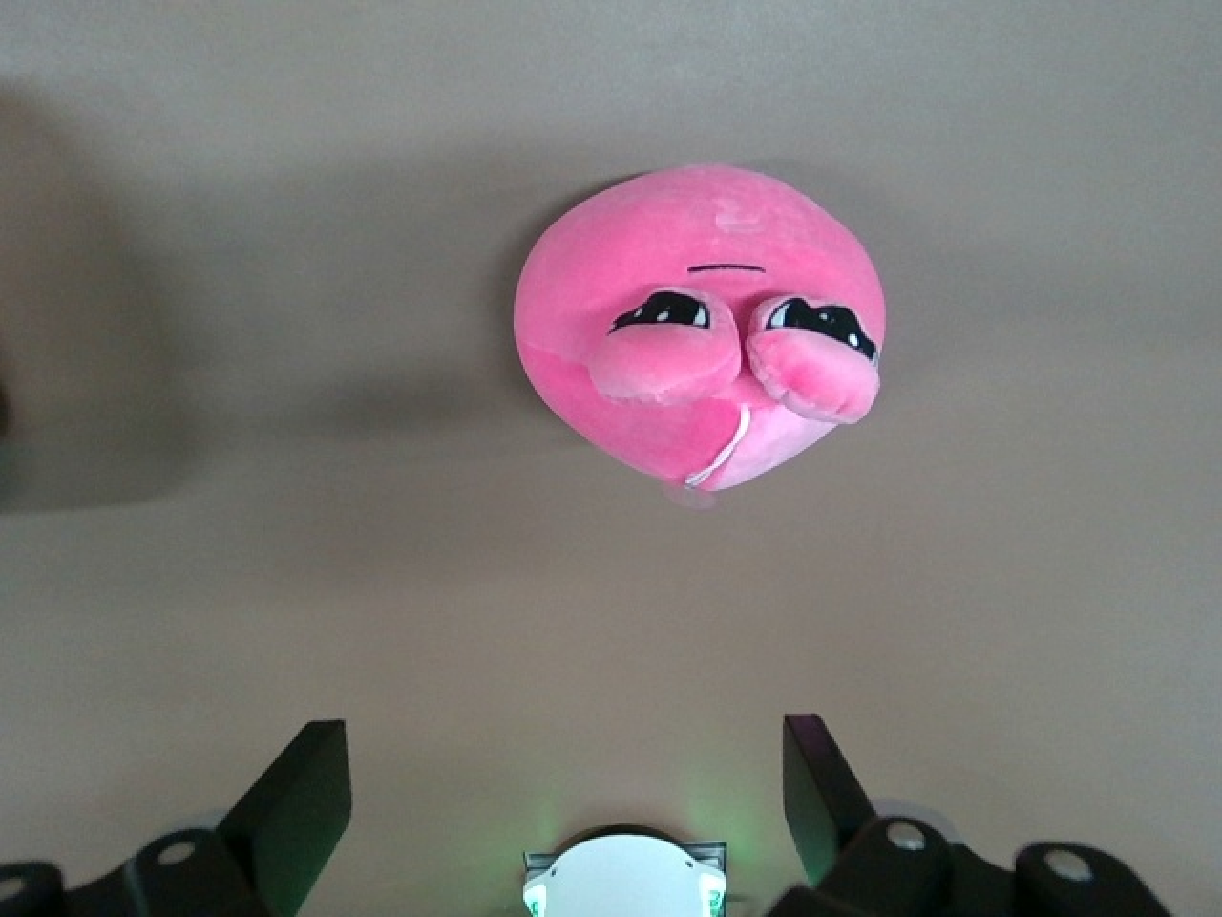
Input: Can I get the width of the toy at pixel x=697, y=310?
Output: 0.170m
Input: What is the distance between the camera and the toy at pixel x=697, y=310?
Output: 0.280m
